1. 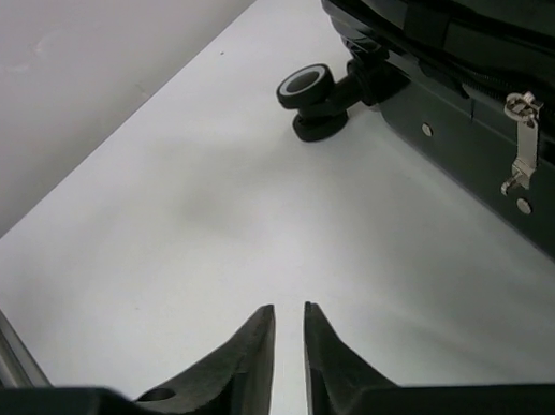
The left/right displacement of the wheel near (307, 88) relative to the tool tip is 1.4 centimetres to the right.
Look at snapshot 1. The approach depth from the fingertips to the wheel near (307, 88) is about 25.4 centimetres.
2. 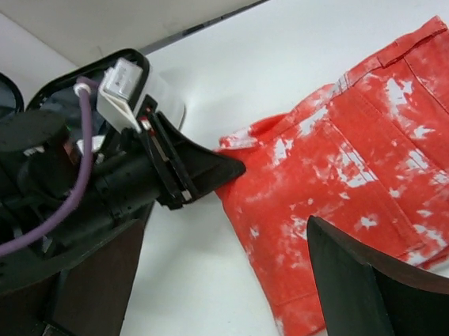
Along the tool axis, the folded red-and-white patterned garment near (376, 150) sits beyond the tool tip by 12.7 centimetres.
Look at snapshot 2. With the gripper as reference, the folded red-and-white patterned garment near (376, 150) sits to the right.
